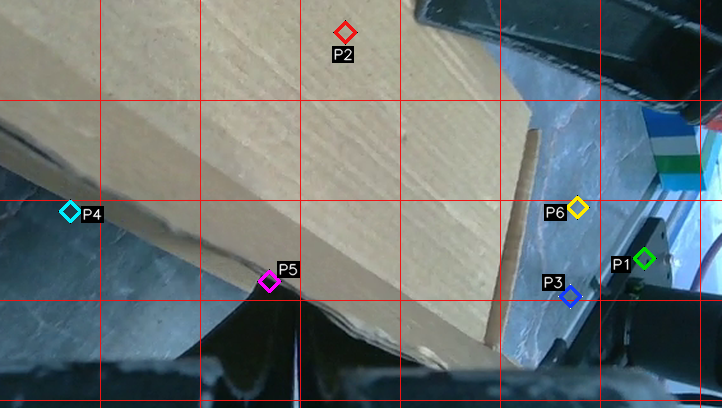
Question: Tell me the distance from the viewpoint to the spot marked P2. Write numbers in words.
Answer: five inches

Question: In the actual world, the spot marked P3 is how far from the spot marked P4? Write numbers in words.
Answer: twelve inches

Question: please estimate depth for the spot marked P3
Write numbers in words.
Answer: fourteen inches

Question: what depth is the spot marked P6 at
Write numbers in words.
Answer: fourteen inches

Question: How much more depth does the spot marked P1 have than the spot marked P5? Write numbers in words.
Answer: thirteen inches

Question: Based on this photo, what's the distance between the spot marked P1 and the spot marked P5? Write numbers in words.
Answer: sixteen inches

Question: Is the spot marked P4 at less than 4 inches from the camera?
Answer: no

